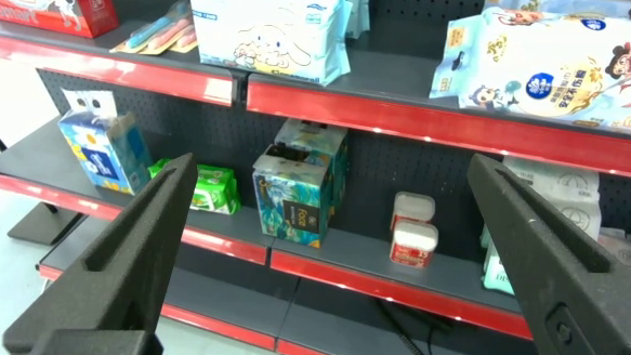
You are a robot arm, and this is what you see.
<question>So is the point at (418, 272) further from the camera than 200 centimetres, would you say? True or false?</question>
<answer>False.</answer>
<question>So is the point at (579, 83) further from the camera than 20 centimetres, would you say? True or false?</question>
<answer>True.</answer>
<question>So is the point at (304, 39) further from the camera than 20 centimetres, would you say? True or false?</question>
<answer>True.</answer>
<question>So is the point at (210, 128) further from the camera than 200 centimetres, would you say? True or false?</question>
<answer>False.</answer>
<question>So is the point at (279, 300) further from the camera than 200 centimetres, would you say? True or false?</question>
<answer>False.</answer>
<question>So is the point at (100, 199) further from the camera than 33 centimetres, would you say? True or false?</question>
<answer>True.</answer>
